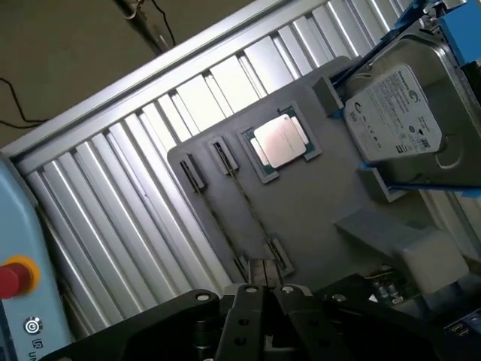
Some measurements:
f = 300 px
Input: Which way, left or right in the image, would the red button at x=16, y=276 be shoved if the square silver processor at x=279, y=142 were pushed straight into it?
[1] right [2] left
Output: [2]
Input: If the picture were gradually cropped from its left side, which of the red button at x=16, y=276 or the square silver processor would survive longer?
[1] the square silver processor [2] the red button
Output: [1]
